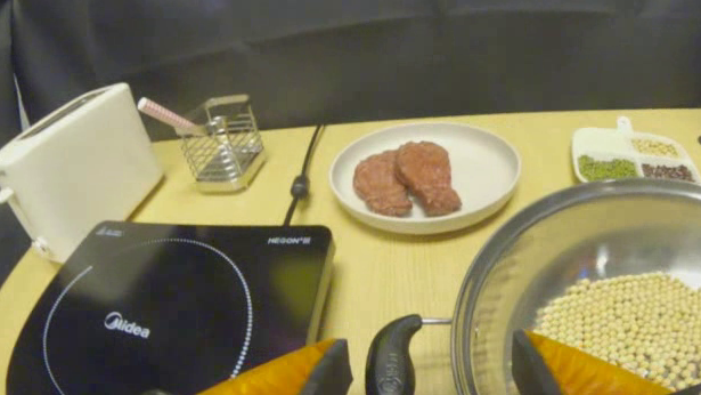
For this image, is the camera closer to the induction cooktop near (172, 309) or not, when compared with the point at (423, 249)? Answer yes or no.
yes

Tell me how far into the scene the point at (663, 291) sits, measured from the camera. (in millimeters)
190 millimeters

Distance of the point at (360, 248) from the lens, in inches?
13.4 inches

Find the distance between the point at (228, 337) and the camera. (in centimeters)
20.8 centimeters

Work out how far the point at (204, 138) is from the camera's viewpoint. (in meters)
0.472 meters

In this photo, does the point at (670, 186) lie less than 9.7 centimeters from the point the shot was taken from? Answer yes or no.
no

